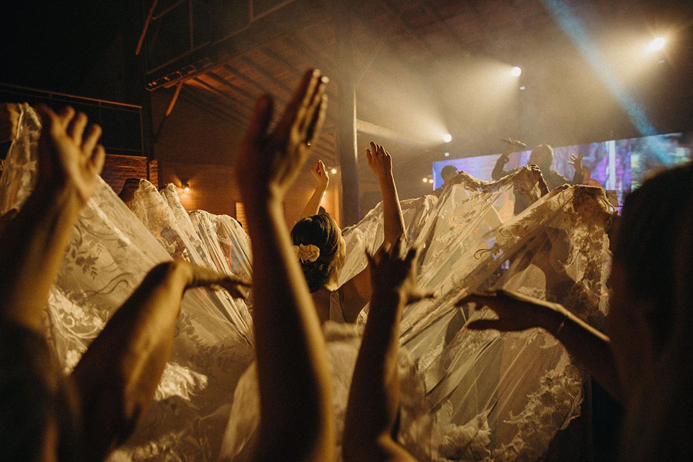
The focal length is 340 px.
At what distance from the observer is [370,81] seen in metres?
7.01

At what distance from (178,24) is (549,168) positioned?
7.88m

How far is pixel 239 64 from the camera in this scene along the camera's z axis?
7008mm

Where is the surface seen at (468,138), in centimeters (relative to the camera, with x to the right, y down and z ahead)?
(291, -220, 802)

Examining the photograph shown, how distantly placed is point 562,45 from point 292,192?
7290 mm

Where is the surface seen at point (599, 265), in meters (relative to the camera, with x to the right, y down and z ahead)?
(0.97, 0.13, 1.29)

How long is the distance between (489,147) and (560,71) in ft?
6.19

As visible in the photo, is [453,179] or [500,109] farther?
[500,109]

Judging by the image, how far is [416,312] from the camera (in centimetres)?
144

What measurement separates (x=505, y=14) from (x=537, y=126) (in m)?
2.49

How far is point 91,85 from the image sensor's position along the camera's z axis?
9062mm

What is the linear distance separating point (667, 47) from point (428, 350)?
6755mm

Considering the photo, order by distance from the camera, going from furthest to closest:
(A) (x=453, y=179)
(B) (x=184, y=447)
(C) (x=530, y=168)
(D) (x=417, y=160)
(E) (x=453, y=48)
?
(D) (x=417, y=160) → (E) (x=453, y=48) → (A) (x=453, y=179) → (C) (x=530, y=168) → (B) (x=184, y=447)

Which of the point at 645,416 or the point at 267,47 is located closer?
the point at 645,416

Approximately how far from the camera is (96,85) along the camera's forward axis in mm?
9047

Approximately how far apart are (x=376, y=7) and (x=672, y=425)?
5231mm

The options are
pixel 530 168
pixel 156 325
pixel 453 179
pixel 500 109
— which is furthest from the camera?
pixel 500 109

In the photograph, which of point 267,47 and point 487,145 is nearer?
point 267,47

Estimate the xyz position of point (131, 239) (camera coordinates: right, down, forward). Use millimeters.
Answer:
(-666, 27, 1039)

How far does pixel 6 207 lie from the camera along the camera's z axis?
2.84ft

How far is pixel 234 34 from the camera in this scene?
571 centimetres

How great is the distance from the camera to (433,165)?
26.1 ft

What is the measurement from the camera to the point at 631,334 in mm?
642
